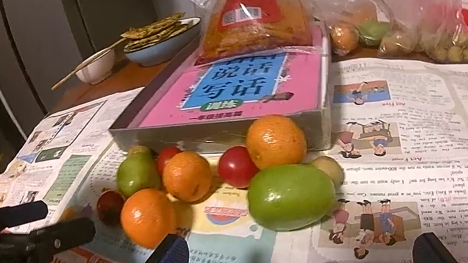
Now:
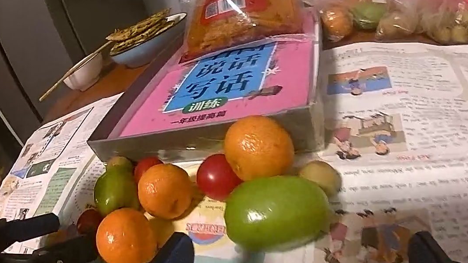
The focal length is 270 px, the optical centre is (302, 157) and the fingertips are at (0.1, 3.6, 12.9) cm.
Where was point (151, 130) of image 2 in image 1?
[170, 123]
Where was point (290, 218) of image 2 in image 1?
[304, 202]
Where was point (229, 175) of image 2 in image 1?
[248, 165]
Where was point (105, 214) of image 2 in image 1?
[130, 194]
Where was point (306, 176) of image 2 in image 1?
[319, 168]
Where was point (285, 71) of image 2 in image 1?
[296, 80]
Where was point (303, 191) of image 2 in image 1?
[316, 180]
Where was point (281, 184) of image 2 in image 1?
[297, 173]
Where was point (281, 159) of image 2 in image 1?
[297, 153]
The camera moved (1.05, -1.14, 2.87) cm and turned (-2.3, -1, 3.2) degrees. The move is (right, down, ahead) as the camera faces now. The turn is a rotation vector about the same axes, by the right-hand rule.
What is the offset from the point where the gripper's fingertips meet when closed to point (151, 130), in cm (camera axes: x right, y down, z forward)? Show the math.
Match in image 1: (170, 123)
Lens distortion: too large to triangulate
Depth by eye ≈ 24.1 cm
Right of the camera ≈ -15.2 cm
Down from the camera ≈ -2.7 cm
From the fingertips = (right, down, depth) - fingertips = (-15.2, -2.7, 24.1) - (0.1, 3.6, 12.9) = (-15.3, -6.3, 11.2) cm
Between the fingers? no
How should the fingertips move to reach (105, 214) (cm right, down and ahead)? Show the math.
Match in image 1: (130, 194)
Lens distortion: too large to triangulate
Depth by eye ≈ 15.5 cm
Right of the camera ≈ -14.3 cm
Down from the camera ≈ 4.1 cm
From the fingertips = (right, down, depth) - fingertips = (-14.3, 4.1, 15.5) - (0.1, 3.6, 12.9) = (-14.4, 0.5, 2.6) cm
Between the fingers? no
